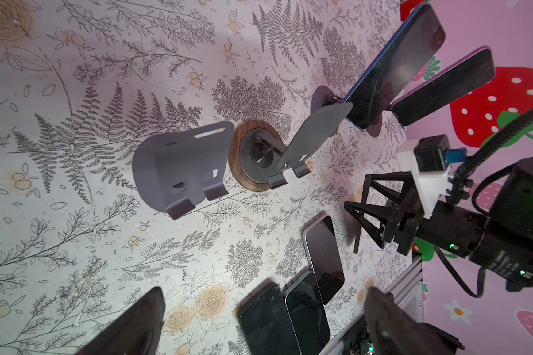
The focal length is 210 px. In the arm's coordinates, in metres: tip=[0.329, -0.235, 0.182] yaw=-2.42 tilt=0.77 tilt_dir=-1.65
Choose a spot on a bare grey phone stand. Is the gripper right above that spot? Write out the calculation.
Bare grey phone stand: at (179, 160)
Where the gripper would land: (177, 233)
Offset right in the image ≈ -0.021 m
Offset up in the image ≈ 0.066 m
Image right, in the arm's axes = (cos(yaw), sin(yaw)) = (cos(-2.42), sin(-2.42)) = (-0.751, -0.661)
Image up, in the arm's axes = (-sin(yaw), cos(yaw)) = (0.661, -0.751)
Move = offset right × image right + offset up × image up = -0.021 × (-0.751, -0.661) + 0.066 × (0.661, -0.751) = (0.059, -0.036) m
Target = tip + move = (0.329, -0.235) + (0.059, -0.036) = (0.388, -0.271) m
Distance to move = √(0.059² + (-0.036)²) = 0.069 m
Lined up (within 0.02 m)? 0.069 ≥ 0.02, so no
